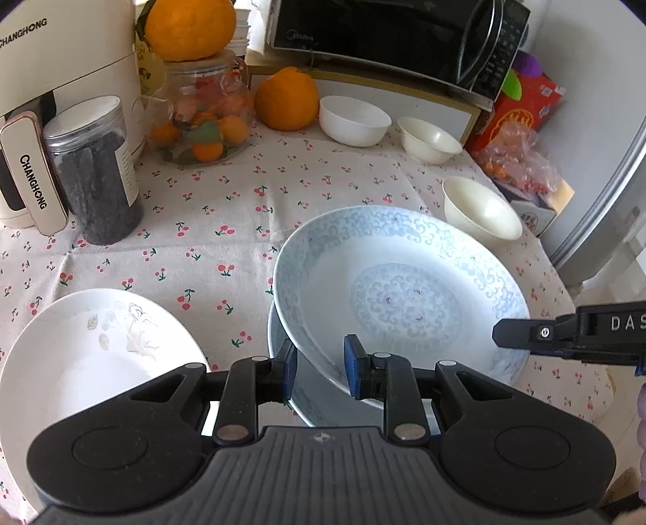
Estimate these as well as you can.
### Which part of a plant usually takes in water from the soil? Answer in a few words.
The roots

### What's the depth to the microwave at (387, 36)?
31.4 centimeters

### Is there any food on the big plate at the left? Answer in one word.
No

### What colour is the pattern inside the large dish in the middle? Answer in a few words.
Light blue

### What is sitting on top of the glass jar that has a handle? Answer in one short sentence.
A large orange fruit is sitting on top of the jar.

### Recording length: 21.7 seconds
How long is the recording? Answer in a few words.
21.7 seconds

